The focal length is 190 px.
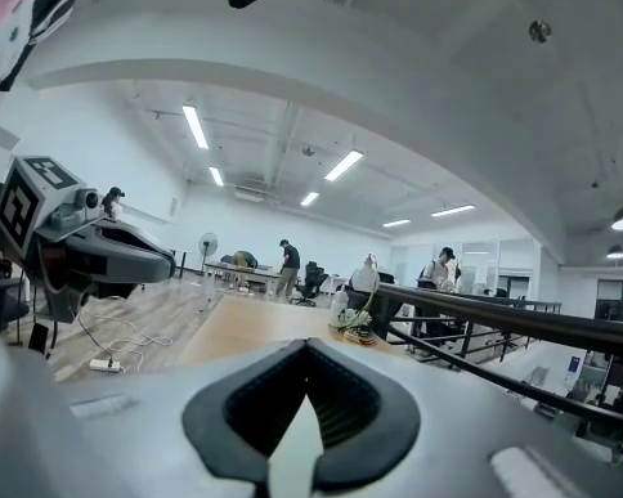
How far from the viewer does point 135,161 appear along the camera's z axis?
3.013m

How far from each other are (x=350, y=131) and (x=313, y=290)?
11.529 ft

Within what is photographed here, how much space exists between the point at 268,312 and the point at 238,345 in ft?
1.525

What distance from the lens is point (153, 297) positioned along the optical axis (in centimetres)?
265.8

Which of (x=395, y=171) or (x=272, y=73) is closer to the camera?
(x=272, y=73)

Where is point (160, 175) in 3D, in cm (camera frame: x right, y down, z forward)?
(-393.4, -189.3, 406.6)

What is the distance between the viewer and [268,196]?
5.741 meters

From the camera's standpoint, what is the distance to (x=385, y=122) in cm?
126.3

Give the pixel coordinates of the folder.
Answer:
(296, 462)

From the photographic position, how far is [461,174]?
63.85 inches

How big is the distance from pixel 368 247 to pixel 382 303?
538.2cm

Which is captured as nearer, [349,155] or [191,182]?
[349,155]

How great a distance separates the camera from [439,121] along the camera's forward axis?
4.305 feet

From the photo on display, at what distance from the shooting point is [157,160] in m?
3.761

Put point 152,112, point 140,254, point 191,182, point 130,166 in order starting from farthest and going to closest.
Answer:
point 191,182 → point 130,166 → point 152,112 → point 140,254

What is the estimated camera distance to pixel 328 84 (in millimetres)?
1064

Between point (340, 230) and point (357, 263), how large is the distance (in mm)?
1175

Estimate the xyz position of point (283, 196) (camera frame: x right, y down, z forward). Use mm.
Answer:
(-851, -1628, 5802)
